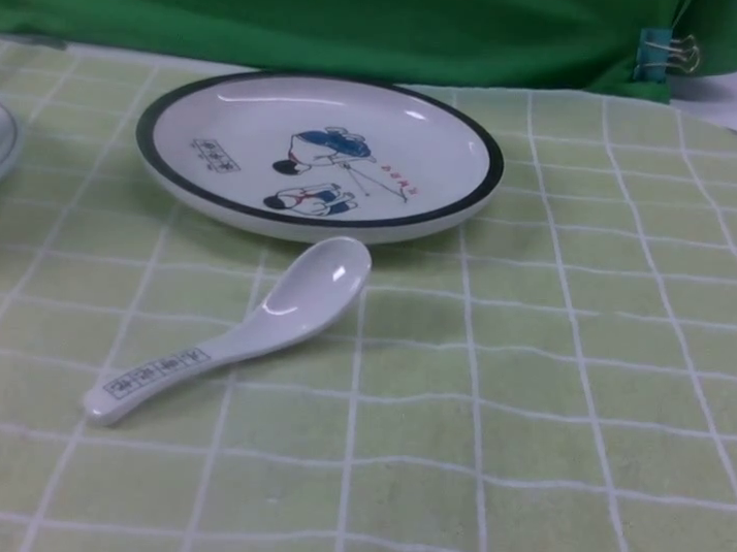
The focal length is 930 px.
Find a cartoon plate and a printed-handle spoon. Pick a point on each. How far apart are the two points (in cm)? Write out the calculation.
Cartoon plate: at (323, 154), depth ≈ 51.3 cm
Printed-handle spoon: at (241, 333), depth ≈ 37.7 cm
Offset across the image ≈ 10.8 cm
Depth offset = 51.3 - 37.7 = 13.6 cm
Straight-line distance = √(offset across the image² + depth offset²) = √(10.8² + 13.6²) = 17.4 cm
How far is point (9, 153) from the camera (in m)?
0.450
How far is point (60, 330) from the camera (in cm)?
37.5
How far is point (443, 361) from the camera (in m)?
0.390
